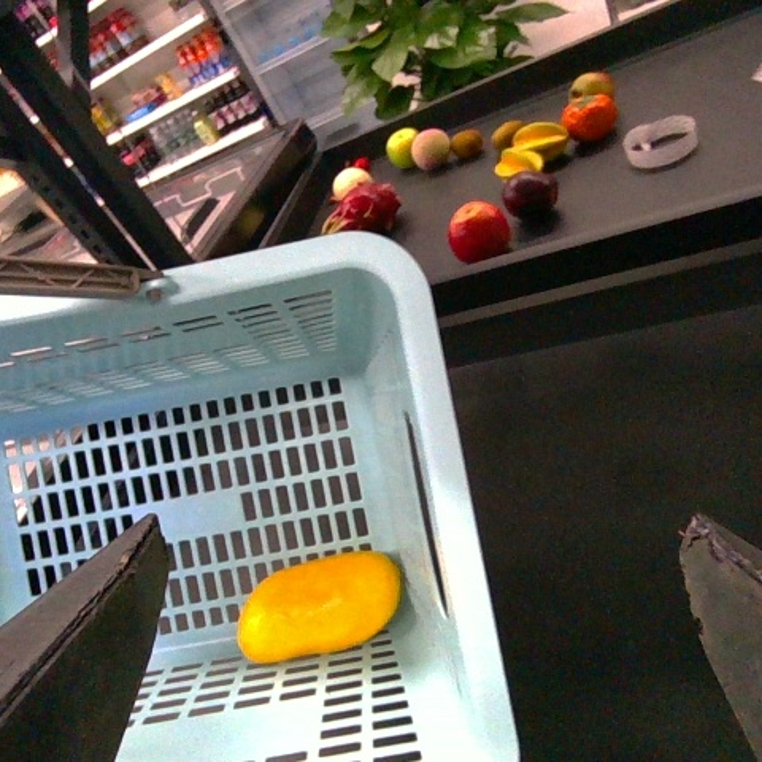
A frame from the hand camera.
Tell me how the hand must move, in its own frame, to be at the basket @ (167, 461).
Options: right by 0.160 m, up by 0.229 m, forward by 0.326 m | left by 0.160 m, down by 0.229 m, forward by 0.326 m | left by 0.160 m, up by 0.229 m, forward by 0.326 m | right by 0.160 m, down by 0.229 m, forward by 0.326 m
left by 0.160 m, down by 0.229 m, forward by 0.326 m
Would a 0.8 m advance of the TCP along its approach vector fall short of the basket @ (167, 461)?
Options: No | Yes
No
